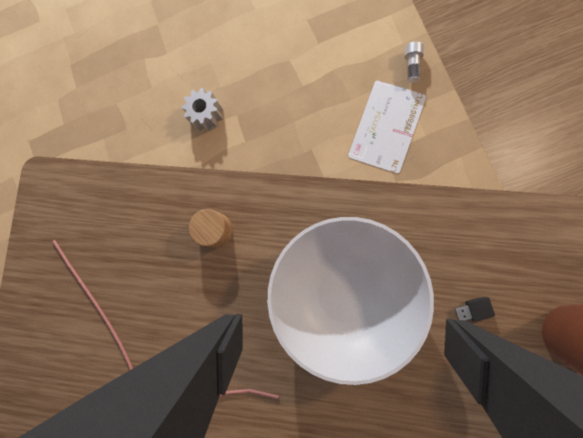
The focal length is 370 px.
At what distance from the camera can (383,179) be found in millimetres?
373

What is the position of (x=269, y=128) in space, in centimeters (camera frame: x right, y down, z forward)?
(-2.3, -9.5, 39.2)

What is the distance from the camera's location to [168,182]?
39.6 centimetres

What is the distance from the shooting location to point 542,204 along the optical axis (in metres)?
0.354

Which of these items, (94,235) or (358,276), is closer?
(358,276)

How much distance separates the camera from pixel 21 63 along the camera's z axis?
17.04 inches

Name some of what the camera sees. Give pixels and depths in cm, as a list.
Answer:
- cylinder (209, 228): 35.6 cm
- bowl (351, 300): 35.8 cm
- card (387, 126): 37.8 cm
- bolt (414, 60): 36.8 cm
- gear (200, 104): 39.1 cm
- plug (475, 309): 34.1 cm

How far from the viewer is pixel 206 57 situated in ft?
1.341

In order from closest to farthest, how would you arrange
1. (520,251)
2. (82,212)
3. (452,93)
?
(520,251) < (452,93) < (82,212)

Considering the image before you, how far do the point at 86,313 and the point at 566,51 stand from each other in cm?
136.9

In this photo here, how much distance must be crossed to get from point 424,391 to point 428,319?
8.8cm

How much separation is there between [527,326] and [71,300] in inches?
17.82

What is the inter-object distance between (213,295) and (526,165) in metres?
1.043

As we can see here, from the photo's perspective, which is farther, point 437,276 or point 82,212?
point 82,212

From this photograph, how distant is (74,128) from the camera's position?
16.38 inches

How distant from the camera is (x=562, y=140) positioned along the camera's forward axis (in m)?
1.062

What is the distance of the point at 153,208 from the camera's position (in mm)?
395

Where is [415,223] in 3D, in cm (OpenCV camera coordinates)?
(12.2, 0.4, 36.4)
